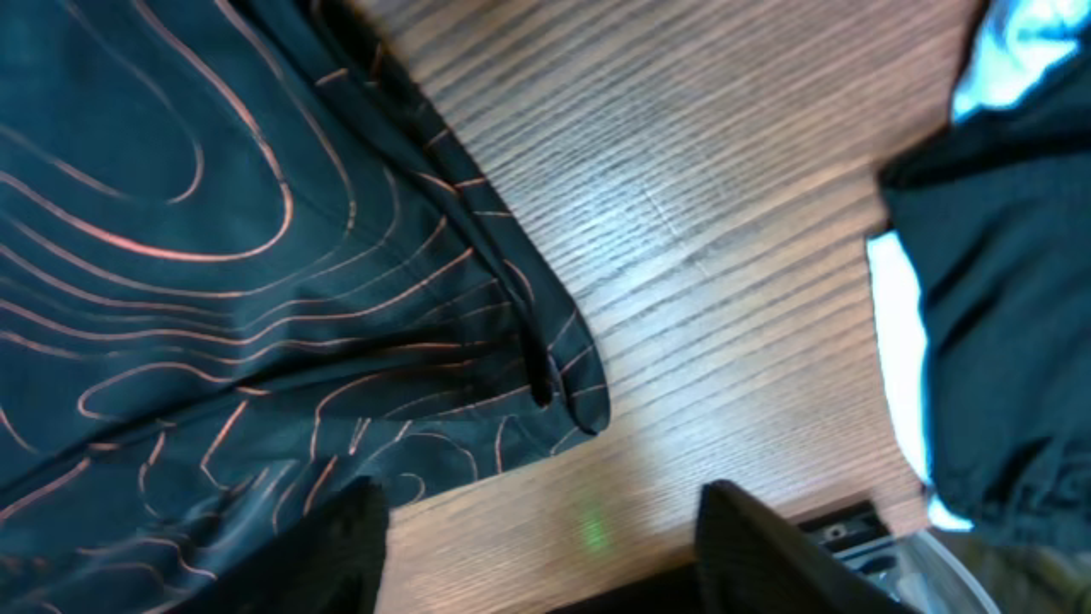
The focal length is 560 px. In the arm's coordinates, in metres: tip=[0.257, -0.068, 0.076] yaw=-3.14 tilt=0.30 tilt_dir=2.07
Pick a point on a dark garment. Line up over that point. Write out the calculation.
Dark garment: at (294, 326)
Spot straight below the gripper: (501, 252)
Error right in the picture ≈ -0.061 m
Error up in the picture ≈ -0.019 m
Picture right, in the arm's axes = (cos(yaw), sin(yaw)) = (cos(-3.14), sin(-3.14)) = (-1.000, -0.002)
Picture up, in the arm's axes = (-sin(yaw), cos(yaw)) = (0.002, -1.000)
Move = error right × picture right + error up × picture up = -0.061 × (-1.000, -0.002) + (-0.019) × (0.002, -1.000) = (0.061, 0.019) m
Goal = tip + move = (0.257, -0.068) + (0.061, 0.019) = (0.318, -0.049) m
Length of the move = √(0.061² + 0.019²) = 0.064 m
Already lined up (within 0.02 m)? 0.064 ≥ 0.02, so no
